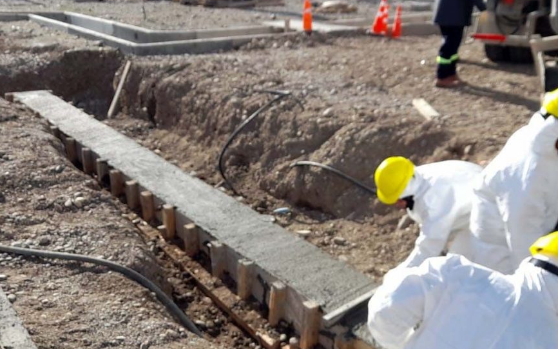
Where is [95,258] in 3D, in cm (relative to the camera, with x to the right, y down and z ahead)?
(-134, 61, 445)

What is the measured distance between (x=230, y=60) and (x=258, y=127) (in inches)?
94.6

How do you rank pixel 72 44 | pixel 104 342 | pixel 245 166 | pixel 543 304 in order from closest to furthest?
pixel 543 304
pixel 104 342
pixel 245 166
pixel 72 44

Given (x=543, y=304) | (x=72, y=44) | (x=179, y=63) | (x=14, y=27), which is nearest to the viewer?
(x=543, y=304)

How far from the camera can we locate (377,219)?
569 cm

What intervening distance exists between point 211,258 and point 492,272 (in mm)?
3353

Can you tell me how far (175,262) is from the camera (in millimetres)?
5657

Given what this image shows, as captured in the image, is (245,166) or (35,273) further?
(245,166)

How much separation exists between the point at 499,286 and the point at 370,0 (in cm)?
1682

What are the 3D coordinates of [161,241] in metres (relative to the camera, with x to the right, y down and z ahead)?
(-1.16, 0.66, 5.97)

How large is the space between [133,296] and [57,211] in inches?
60.4

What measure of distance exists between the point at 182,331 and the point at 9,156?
331 centimetres

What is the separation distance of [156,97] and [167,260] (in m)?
3.78

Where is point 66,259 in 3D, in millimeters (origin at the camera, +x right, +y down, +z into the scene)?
(-1546, 618, 4414)

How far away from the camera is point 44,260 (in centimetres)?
445

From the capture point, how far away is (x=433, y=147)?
19.0 feet

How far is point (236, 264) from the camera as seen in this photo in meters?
5.11

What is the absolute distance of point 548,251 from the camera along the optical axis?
2287 millimetres

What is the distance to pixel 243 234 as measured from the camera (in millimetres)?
5344

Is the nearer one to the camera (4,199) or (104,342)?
(104,342)

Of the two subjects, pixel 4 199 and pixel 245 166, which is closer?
pixel 4 199

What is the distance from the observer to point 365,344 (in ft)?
13.2

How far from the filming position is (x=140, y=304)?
4125 millimetres
